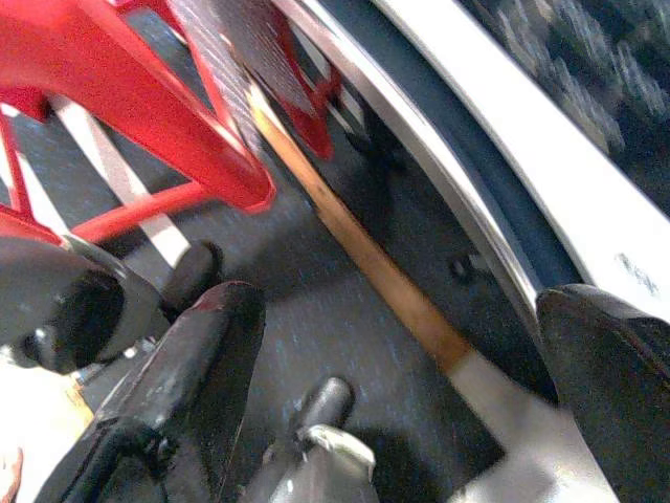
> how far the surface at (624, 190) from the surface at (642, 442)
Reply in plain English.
The actual distance between the surface at (624, 190) and the surface at (642, 442) is close to 0.08 meters.
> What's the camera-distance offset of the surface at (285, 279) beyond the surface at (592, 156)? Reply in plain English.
From the camera, the surface at (285, 279) is more distant than the surface at (592, 156) by 0.53 meters.
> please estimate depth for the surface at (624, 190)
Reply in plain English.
Along the camera's viewing axis, the surface at (624, 190) is 0.12 meters out.
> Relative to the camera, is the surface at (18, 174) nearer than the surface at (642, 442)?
No.
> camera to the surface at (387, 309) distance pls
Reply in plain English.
In this image, the depth of the surface at (387, 309) is roughly 0.63 meters.
